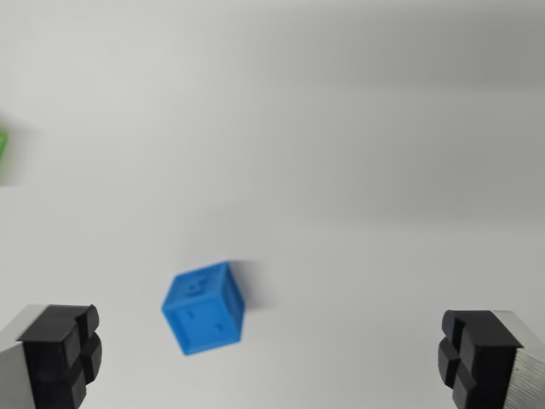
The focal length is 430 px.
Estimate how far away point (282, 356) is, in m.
0.452
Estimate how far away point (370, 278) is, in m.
0.416
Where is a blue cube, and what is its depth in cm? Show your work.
Pixel: (203, 307)
Opposite edges: (193, 271), (214, 347)
Apparent size = √((214 - 193)² + (347 - 271)²) = 79 px
Real size ≈ 7.1 cm
Distance from the camera = focal length · real size / apparent size = 430 · 7.1 / 79 = 38.6 cm
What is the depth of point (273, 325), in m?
0.436
